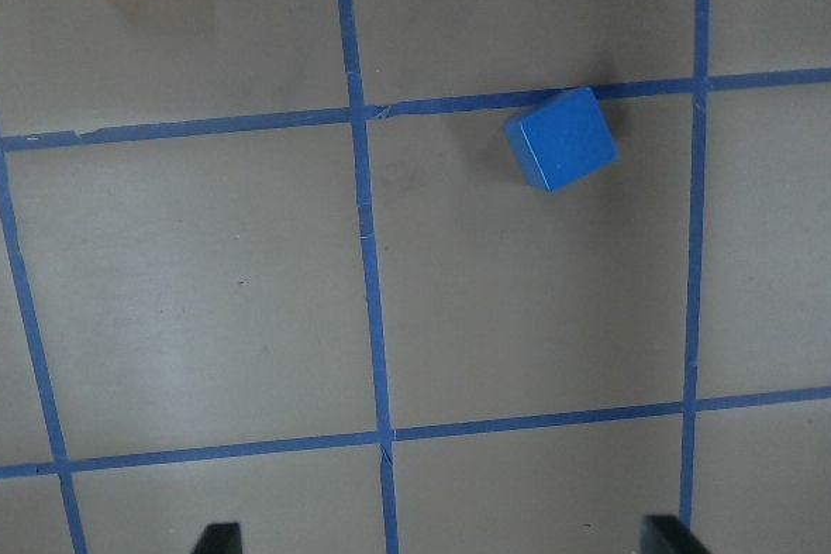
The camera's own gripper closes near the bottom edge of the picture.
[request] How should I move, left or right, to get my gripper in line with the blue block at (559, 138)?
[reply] right
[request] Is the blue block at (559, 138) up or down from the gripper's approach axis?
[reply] up
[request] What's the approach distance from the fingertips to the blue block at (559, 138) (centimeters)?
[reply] 26
